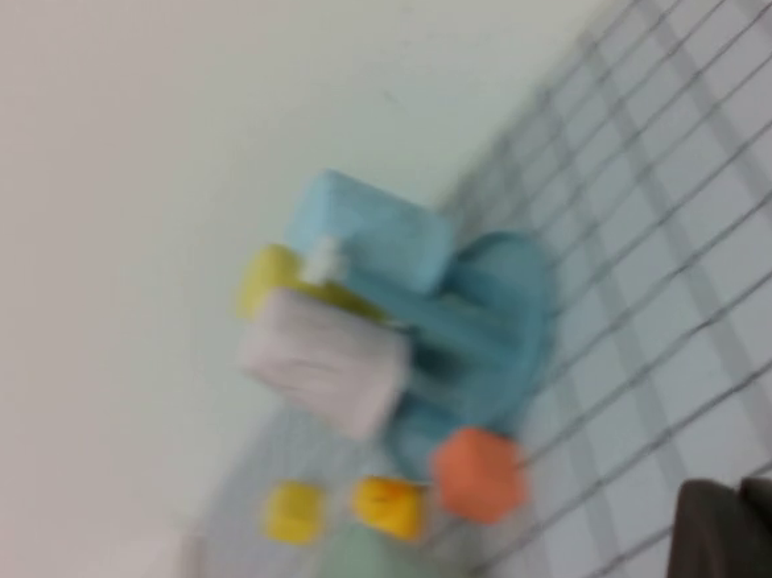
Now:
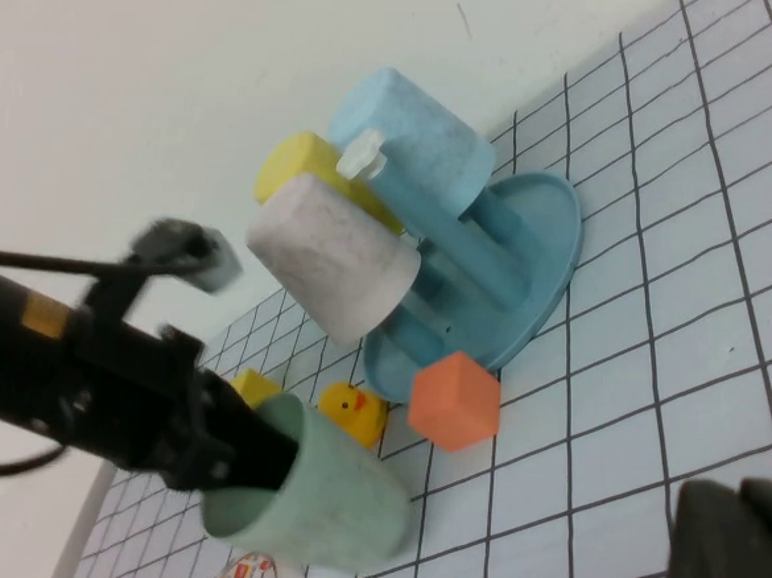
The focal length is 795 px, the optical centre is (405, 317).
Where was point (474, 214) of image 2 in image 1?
[449, 284]
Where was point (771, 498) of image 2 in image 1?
on the gripper
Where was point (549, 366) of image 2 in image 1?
[557, 417]
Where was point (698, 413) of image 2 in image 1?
[707, 434]
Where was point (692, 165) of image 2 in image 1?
[640, 194]
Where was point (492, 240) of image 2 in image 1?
[474, 306]
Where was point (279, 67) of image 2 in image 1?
[236, 191]
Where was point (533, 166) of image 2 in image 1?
[494, 224]
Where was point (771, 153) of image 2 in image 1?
[709, 167]
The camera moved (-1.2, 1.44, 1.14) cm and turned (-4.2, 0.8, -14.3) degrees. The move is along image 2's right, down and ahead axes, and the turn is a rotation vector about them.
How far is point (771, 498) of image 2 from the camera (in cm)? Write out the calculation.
In image 1: it moves with the camera, so can't triangulate
Depth ≈ 10.5 cm
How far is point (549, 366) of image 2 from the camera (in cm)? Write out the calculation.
In image 1: (557, 417)
Lens distortion: small
Corrected for the turn = (557, 417) rotated by (4.2, -0.8, 14.3) degrees = (523, 391)
Disparity in x = 523 − 549 = -26 px
Pixels from centre = 523 − 405 = 118 px
Depth = (focal length × move right − pixels from centre × move ahead) / disparity = (795 × (-1.2) − 118 × 1.14) / (-26) = (-954 − 134.52) / (-26) = -1088.52 / (-26) = 41.9 cm
